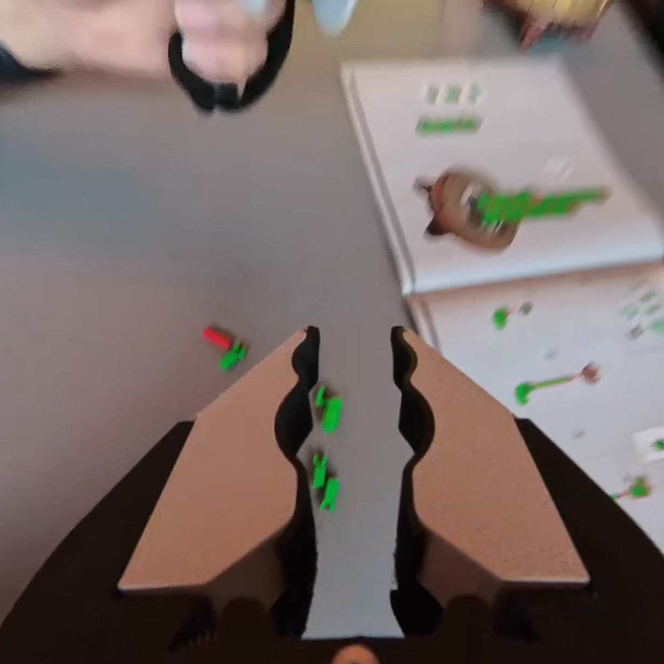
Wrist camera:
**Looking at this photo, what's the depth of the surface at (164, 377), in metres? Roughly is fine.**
0.22 m

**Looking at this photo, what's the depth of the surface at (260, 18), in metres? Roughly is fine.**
0.18 m

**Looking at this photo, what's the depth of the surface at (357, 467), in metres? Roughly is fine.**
0.20 m

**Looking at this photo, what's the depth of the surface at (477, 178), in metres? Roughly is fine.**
0.29 m

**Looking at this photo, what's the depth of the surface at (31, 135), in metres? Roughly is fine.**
0.29 m

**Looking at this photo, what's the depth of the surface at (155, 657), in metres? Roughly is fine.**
0.05 m

